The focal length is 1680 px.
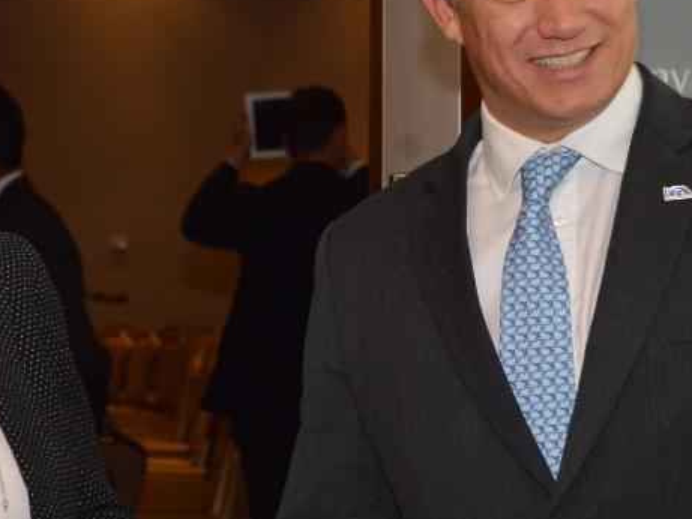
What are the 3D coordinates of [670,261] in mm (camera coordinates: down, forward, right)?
(3, 2131, 407)

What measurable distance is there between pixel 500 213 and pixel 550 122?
157 millimetres

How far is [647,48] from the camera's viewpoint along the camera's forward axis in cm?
300

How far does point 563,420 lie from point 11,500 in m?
0.72

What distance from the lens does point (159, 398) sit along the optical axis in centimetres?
1094

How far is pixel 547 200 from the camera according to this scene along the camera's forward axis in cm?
225

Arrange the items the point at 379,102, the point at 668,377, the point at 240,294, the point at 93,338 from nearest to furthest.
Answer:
the point at 668,377 → the point at 379,102 → the point at 93,338 → the point at 240,294

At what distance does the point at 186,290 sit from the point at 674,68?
1007cm

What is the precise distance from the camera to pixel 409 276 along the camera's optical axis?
2.33m

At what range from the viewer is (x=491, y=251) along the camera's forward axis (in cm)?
230

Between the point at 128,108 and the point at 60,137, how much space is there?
57cm

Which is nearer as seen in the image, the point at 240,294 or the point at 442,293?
the point at 442,293

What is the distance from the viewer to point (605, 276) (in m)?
2.14

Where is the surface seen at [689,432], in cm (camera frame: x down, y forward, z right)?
(21, 206, 42)

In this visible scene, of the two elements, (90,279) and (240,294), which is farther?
(90,279)

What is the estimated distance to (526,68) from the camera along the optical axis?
2.23 m

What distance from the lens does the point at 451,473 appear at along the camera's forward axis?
2.20 m

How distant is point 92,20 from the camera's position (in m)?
12.9

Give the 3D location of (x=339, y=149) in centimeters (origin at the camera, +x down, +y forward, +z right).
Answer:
(-39, 594, -2)

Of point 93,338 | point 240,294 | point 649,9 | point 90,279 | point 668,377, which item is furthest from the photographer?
point 90,279

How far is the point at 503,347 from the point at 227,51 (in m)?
11.0

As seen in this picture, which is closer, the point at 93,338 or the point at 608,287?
the point at 608,287

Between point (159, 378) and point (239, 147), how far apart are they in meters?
4.63
